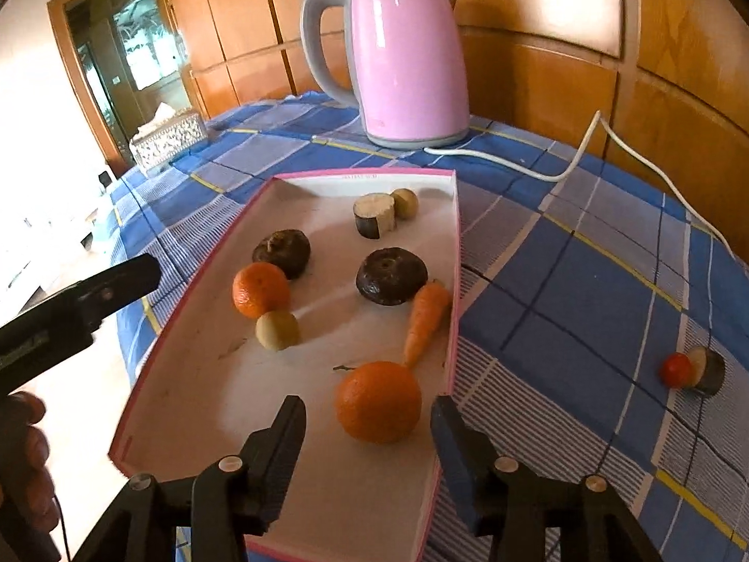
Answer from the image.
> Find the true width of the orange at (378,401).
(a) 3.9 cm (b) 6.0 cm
a
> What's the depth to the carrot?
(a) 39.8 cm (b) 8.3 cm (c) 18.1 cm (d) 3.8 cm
c
